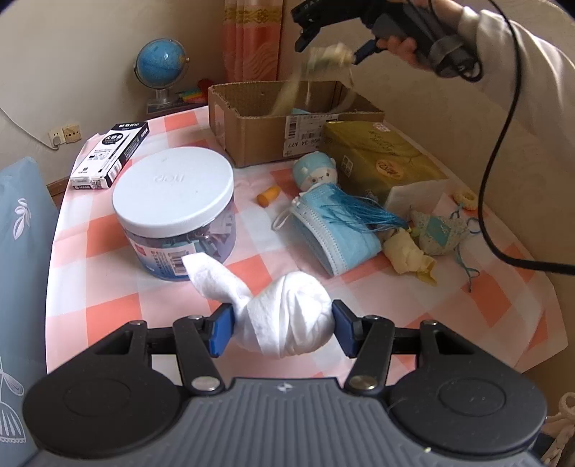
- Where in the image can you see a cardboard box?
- (x=259, y=140)
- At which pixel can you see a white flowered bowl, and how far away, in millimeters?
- The camera can't see the white flowered bowl from here.
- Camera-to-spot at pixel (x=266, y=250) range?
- About 240 mm.
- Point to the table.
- (x=119, y=305)
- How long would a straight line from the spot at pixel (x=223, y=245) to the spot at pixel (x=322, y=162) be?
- Around 130 mm, point to point.
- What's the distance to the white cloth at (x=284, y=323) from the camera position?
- That's 125 mm.
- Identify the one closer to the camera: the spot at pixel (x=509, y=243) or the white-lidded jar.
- The white-lidded jar, it seems.
